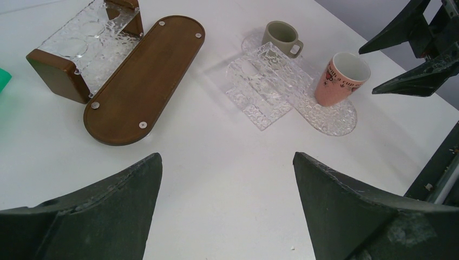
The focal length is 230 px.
Which way is the brown wooden tray @ (129, 100) from the fingertips, left or right, and how far?
Approximately 6.1 inches to the left.
If I wanted my jaws lined up with the pink mug, how far would I slide sideways?
8.1 inches to the right, roughly.
Could you work out how far sideways the hand needs to shift to line up with the handle?
Maybe 5.5 inches to the right.
How far is it, along the gripper's heading, from the fingertips to the handle?
Close to 13.7 inches.
Would moving the gripper 3 inches in its pointing direction leave it still before the brown wooden tray @ (129, 100)? (yes/no)
Yes.
